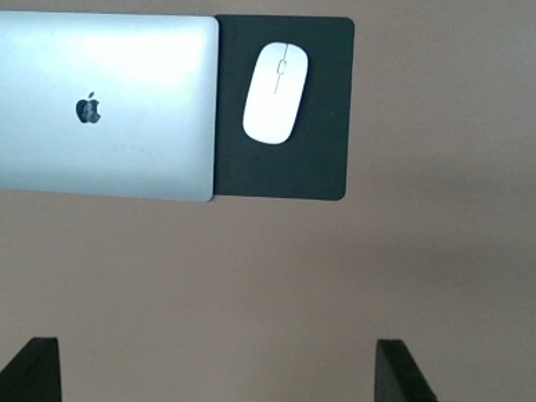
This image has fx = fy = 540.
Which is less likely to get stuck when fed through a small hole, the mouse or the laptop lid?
the mouse

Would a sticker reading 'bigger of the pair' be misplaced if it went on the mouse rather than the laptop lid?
yes

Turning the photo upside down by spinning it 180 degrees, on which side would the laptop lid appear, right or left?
right

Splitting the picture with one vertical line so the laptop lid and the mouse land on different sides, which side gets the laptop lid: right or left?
left

